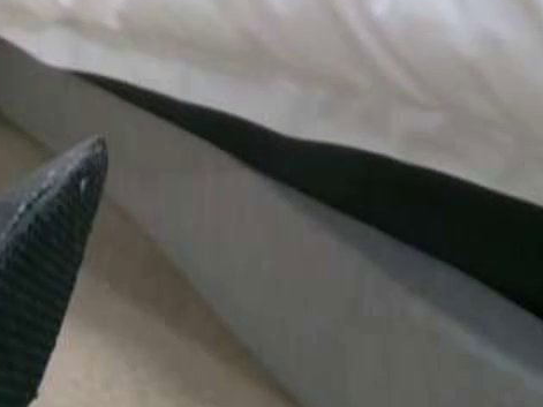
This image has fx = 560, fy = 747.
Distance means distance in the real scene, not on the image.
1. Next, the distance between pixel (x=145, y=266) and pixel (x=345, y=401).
Estimated: 29.4 cm.
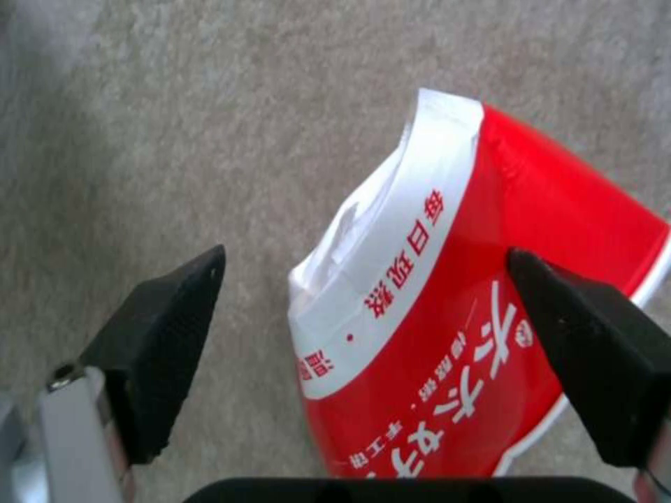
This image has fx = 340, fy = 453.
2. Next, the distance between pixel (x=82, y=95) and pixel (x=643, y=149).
Estimated: 27.0 cm.
